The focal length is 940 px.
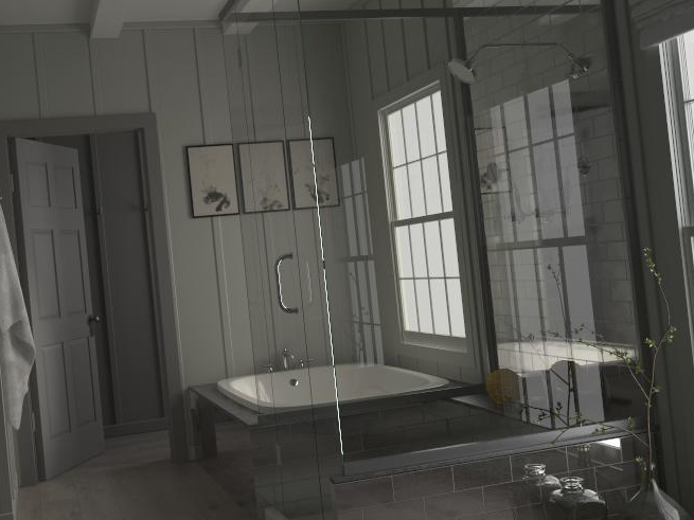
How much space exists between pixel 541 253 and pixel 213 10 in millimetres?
3166

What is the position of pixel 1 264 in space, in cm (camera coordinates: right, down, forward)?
(-174, 2, 462)

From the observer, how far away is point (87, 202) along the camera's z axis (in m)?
6.95

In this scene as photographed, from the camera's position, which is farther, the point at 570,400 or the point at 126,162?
the point at 126,162

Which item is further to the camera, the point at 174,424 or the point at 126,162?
the point at 126,162

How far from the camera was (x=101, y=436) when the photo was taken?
20.8 feet

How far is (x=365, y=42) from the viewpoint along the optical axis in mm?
3217

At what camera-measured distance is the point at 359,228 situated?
319 centimetres

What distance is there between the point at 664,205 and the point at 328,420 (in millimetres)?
1385

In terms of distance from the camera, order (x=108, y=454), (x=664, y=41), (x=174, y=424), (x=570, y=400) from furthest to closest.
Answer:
1. (x=108, y=454)
2. (x=174, y=424)
3. (x=570, y=400)
4. (x=664, y=41)

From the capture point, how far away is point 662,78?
3.27m

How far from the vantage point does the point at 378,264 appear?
3211mm

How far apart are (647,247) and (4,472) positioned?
10.4ft

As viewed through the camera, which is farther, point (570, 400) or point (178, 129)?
point (178, 129)

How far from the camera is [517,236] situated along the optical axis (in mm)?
3384

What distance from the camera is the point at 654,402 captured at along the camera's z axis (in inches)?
139

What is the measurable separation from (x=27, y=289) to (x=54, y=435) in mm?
935

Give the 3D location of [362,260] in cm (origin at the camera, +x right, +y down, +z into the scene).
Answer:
(5, 0, 319)

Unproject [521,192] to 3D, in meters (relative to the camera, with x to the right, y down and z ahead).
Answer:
(0.62, -0.24, 3.40)

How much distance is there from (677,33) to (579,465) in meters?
1.52

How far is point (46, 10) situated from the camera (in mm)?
5330

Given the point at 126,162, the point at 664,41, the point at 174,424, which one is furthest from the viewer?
the point at 126,162

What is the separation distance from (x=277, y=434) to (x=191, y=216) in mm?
2258
